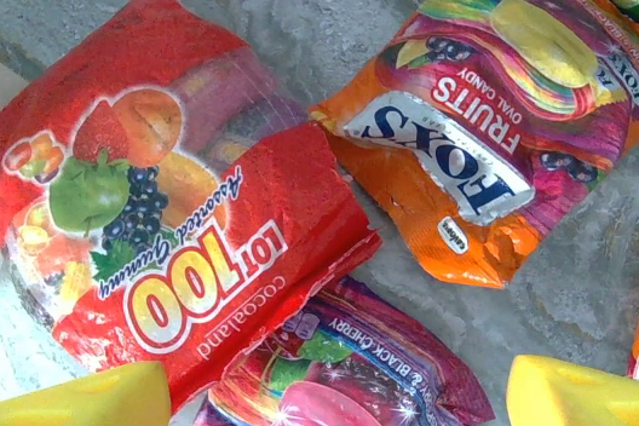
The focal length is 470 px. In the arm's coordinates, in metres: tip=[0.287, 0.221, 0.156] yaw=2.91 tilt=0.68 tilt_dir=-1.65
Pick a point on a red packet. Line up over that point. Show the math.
Red packet: pixel (162, 216)
Going straight down, the gripper lands at: (368, 347)
Error right in the picture ≈ -0.081 m
Error up in the picture ≈ 0.054 m
Picture right, in the arm's axes = (cos(yaw), sin(yaw)) = (cos(2.91), sin(2.91)) = (-0.973, 0.230)
Picture up, in the arm's axes = (-sin(yaw), cos(yaw)) = (-0.230, -0.973)
Move = error right * picture right + error up * picture up = -0.081 * (-0.973, 0.230) + 0.054 * (-0.230, -0.973) = (0.066, -0.071) m
New position = tip + move = (0.287, 0.221) + (0.066, -0.071) = (0.353, 0.150) m
Distance to move = sqrt(0.066^2 + (-0.071)^2) = 0.097 m
Already lined up (within 0.02 m)? 0.097 >= 0.02, so no
